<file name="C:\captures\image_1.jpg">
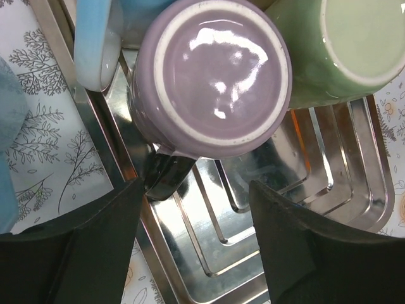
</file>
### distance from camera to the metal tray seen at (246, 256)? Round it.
about 9 inches

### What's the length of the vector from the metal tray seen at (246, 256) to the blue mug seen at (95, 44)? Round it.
about 8 inches

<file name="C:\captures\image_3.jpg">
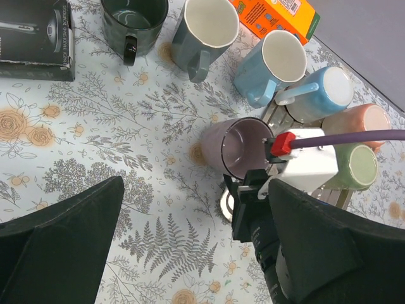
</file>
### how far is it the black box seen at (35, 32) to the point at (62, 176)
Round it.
about 8 inches

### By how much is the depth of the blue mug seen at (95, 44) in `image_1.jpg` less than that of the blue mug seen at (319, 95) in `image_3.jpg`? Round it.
12 inches

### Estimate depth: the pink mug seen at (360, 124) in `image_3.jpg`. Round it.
about 17 inches

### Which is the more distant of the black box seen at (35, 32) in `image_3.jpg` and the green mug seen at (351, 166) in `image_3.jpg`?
the green mug

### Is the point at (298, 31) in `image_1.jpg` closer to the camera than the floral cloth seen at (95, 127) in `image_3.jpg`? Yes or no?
yes

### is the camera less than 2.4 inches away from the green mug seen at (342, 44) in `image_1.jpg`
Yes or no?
no

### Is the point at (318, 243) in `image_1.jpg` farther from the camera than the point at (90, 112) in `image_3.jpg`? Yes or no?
no

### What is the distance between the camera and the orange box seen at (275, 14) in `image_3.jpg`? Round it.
about 17 inches

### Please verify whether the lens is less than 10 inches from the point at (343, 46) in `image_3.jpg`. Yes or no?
no

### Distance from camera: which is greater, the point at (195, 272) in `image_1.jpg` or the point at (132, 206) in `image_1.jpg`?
the point at (195, 272) in `image_1.jpg`

